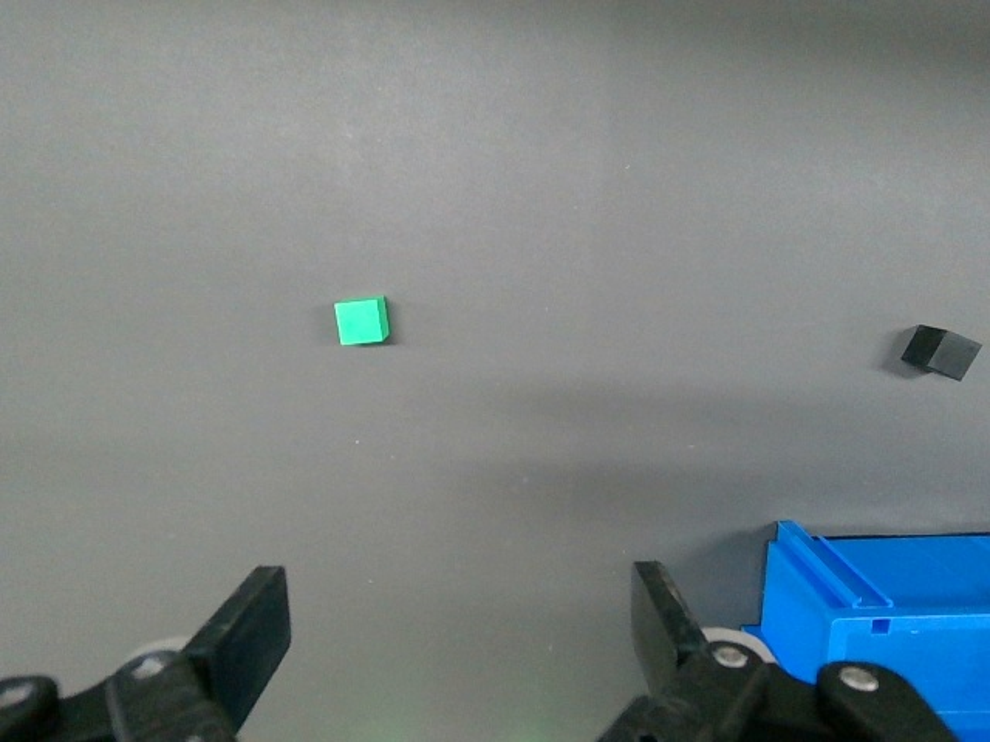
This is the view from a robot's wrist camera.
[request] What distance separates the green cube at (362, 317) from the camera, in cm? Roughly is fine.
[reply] 50 cm
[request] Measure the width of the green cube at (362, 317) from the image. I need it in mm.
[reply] 42 mm
